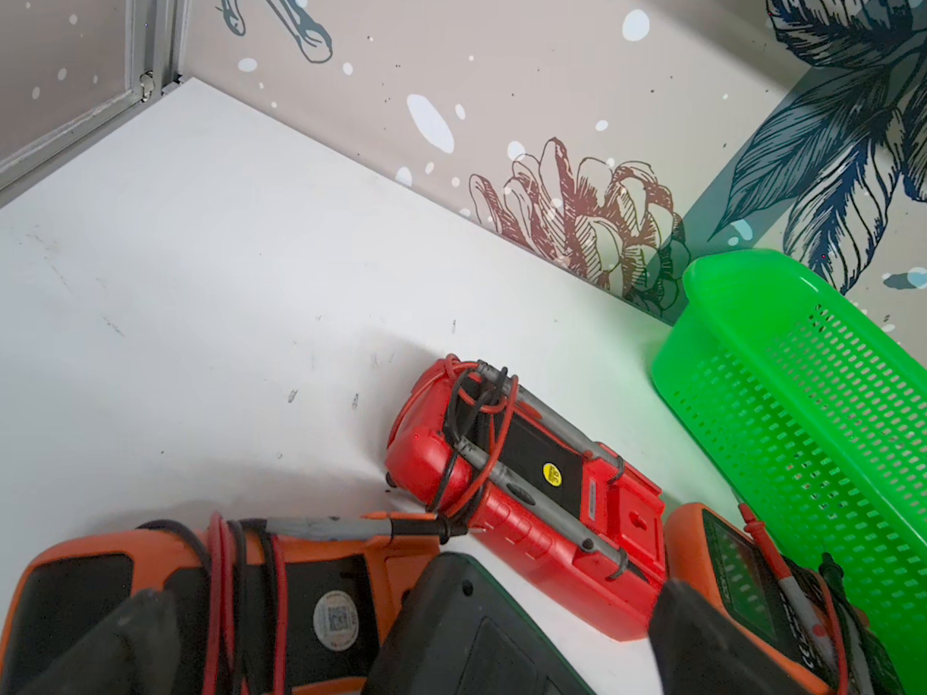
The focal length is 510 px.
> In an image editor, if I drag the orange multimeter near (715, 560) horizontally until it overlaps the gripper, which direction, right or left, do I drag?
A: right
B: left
B
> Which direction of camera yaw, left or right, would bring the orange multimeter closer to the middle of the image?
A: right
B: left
A
